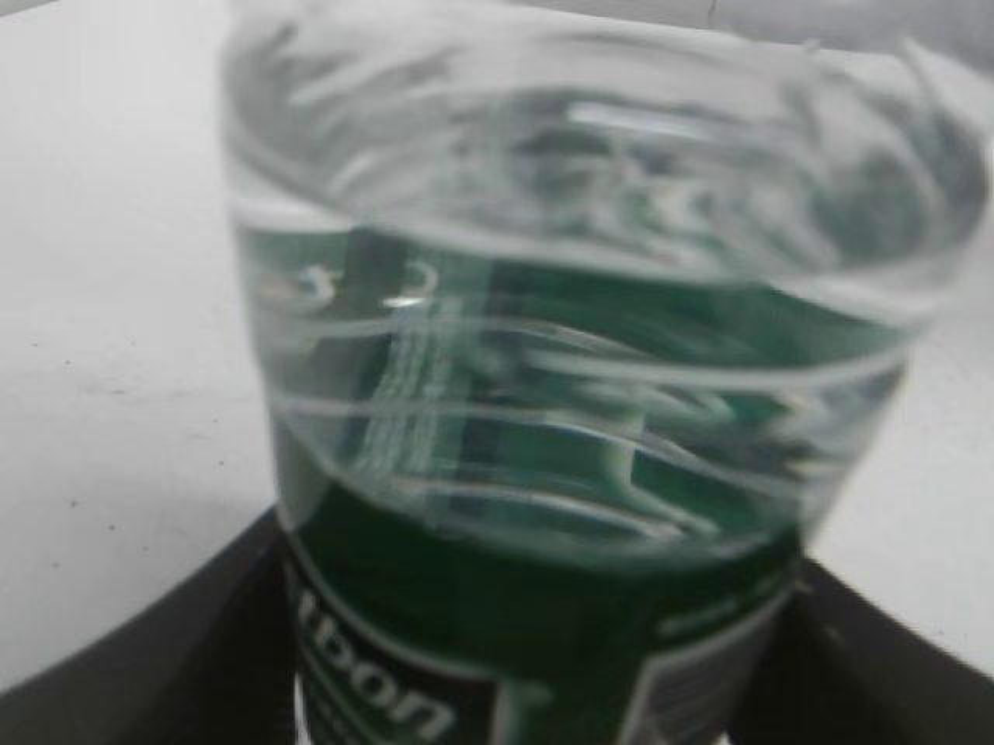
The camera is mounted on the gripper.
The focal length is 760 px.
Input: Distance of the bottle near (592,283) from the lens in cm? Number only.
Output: 26.1
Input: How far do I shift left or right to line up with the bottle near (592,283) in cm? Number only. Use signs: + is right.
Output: 2.9
